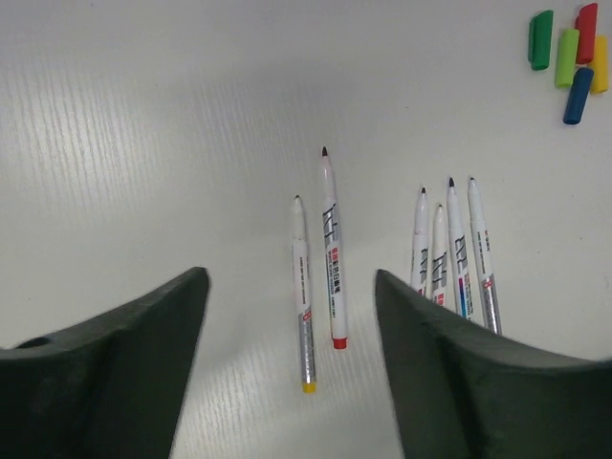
**Question:** In a horizontally flipped copy of this image, which side of the red cap at [338, 343] would the blue cap at [579, 93] be on, right or left?
**Answer:** left

**Question:** If the red cap at [338, 343] got shoved away from the blue cap at [579, 93], would it move to the right from the camera's view?
**Answer:** no

